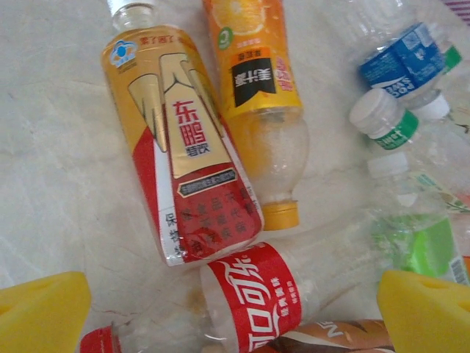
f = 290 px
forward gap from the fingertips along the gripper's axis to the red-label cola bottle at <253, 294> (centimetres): 5
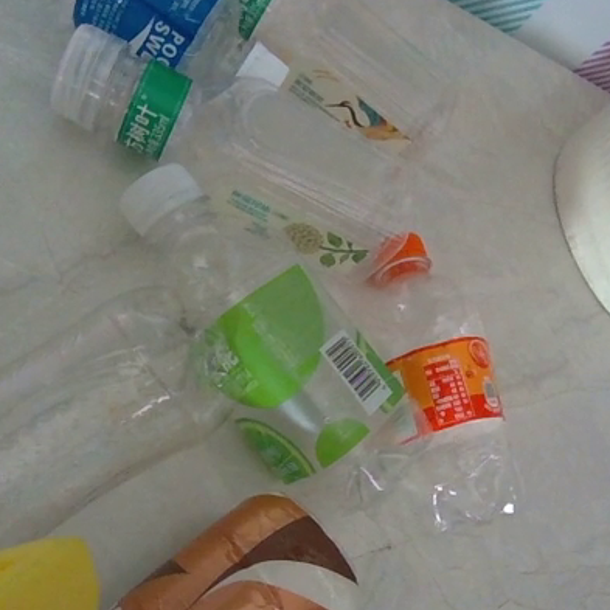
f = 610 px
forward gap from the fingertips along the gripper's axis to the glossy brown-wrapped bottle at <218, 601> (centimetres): 7
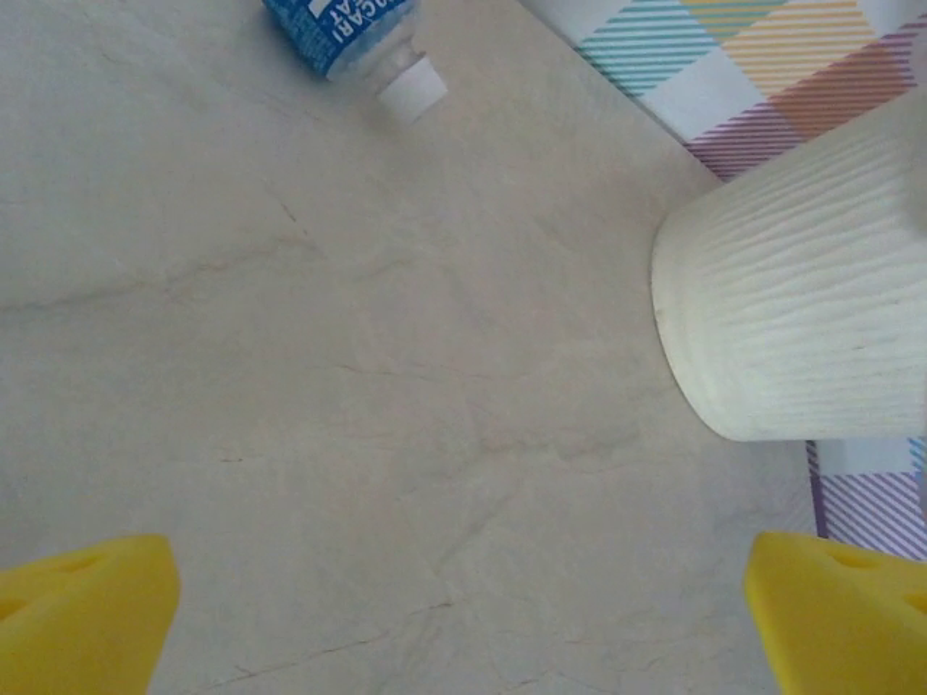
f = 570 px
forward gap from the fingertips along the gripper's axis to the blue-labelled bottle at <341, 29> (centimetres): 21
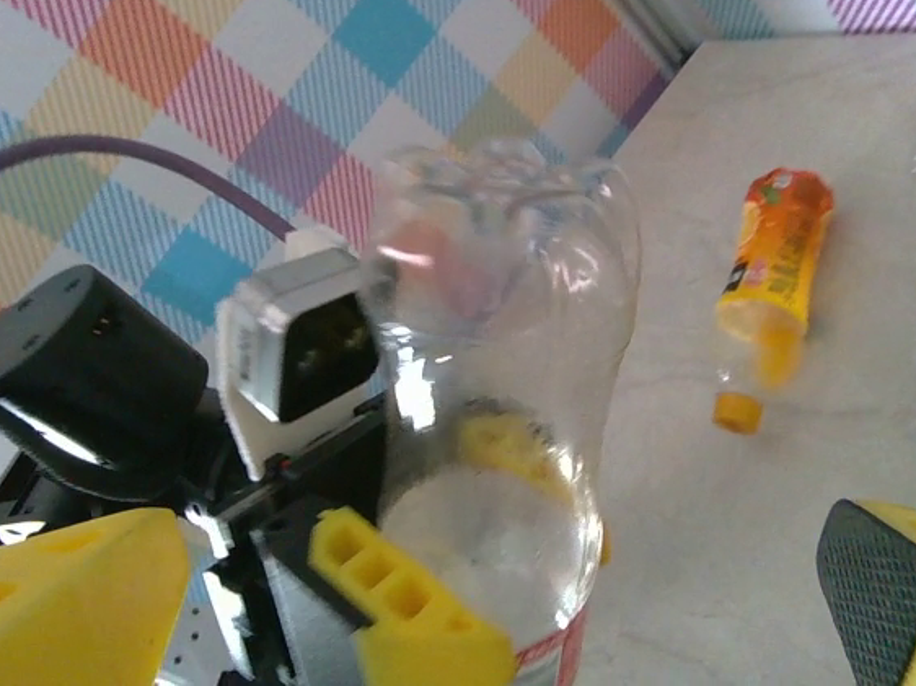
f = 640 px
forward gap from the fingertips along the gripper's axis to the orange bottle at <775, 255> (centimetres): 35
